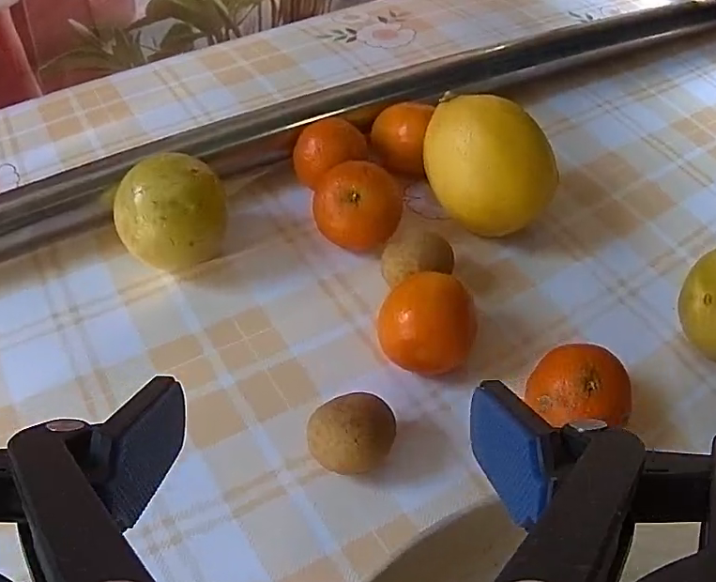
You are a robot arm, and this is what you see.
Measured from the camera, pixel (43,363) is 25.2 cm away.
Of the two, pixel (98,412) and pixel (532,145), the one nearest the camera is pixel (98,412).
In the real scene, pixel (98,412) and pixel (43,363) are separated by 3.3 cm, point to point.
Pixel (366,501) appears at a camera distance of 22.6 cm.
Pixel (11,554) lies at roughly 19.8 cm from the camera.
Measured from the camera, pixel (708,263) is 25.6 cm away.
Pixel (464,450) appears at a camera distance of 24.2 cm.
